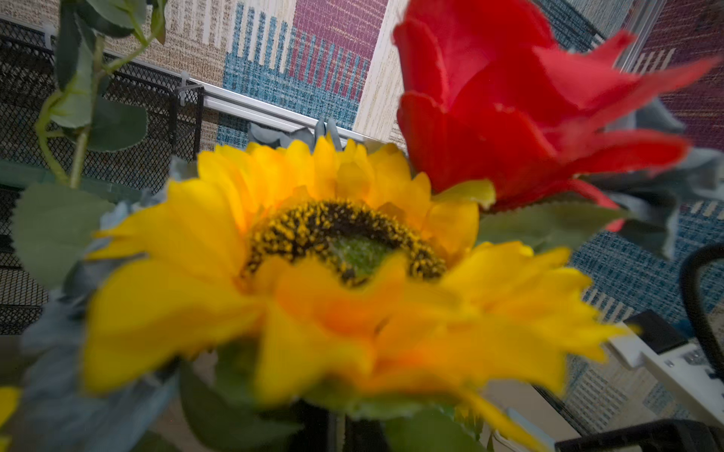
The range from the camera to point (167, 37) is 33.7 cm.
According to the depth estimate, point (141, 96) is 32.3 cm from the camera.
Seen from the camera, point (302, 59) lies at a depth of 39.5 cm.
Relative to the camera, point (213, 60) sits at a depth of 36.2 cm.
